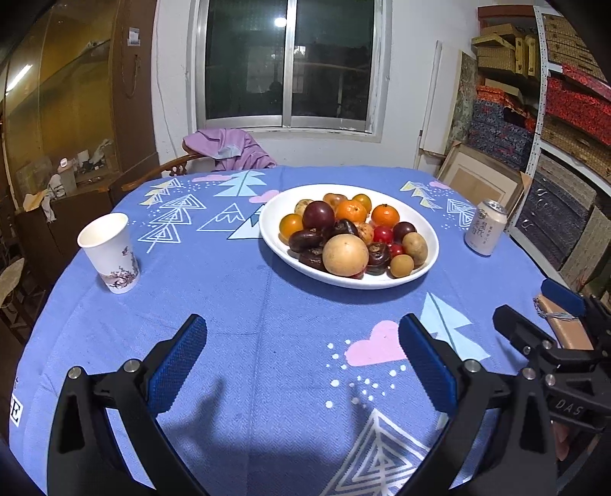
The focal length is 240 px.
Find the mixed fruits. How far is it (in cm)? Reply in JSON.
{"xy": [344, 237], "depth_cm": 23.2}
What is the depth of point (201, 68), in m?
1.00
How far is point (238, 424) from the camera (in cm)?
14.3
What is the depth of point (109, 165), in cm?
80.4
